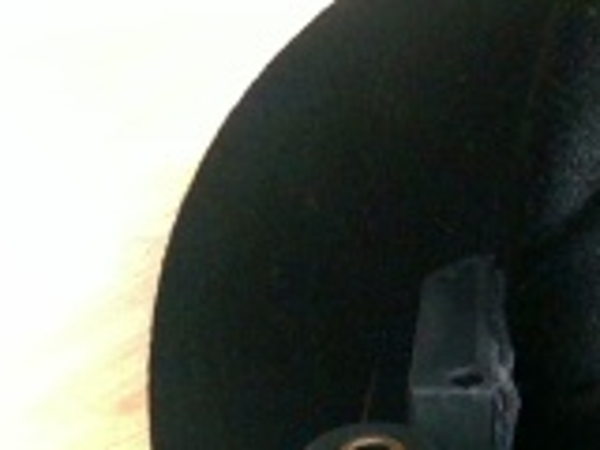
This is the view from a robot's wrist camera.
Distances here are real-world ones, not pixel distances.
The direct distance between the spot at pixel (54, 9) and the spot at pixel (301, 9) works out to 110 mm.
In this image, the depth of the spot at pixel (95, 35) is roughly 404 mm.
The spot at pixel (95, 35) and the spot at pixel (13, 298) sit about 123 mm from each other.
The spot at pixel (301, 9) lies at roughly 420 mm from the camera.
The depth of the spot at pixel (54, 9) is 404 mm.
